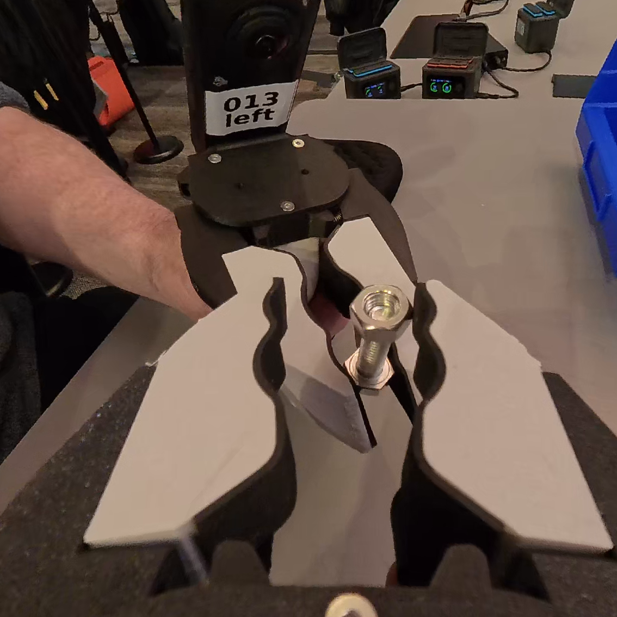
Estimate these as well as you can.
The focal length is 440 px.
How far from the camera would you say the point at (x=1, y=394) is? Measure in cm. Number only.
31.9
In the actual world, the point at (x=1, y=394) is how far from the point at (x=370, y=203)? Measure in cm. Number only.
28.4
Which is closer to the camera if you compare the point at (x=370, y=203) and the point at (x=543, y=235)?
point at (x=370, y=203)
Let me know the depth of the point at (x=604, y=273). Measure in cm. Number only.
30.0
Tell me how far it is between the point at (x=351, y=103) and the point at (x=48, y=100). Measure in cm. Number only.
129.1
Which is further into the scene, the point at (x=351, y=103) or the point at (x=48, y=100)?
point at (x=48, y=100)
